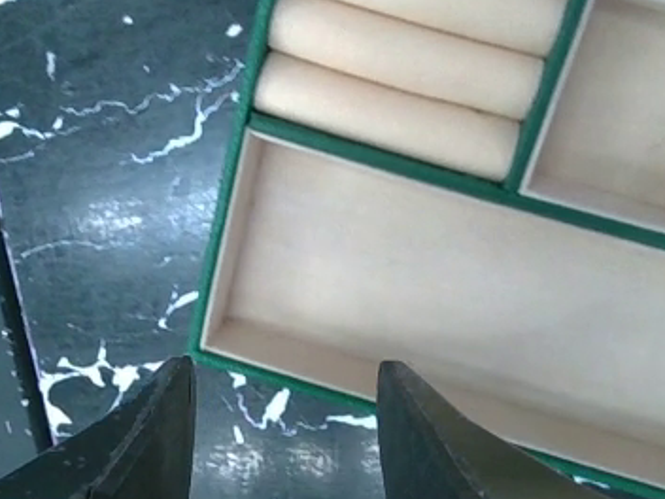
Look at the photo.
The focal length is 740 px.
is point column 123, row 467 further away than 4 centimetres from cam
yes
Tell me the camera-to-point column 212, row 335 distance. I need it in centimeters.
~20.5 centimetres
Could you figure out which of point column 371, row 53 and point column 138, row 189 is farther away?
point column 138, row 189
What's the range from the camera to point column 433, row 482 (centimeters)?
~9.1 centimetres
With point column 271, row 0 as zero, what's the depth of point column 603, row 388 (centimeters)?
~3.6 centimetres
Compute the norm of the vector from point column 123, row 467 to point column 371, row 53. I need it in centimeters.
~12.1 centimetres
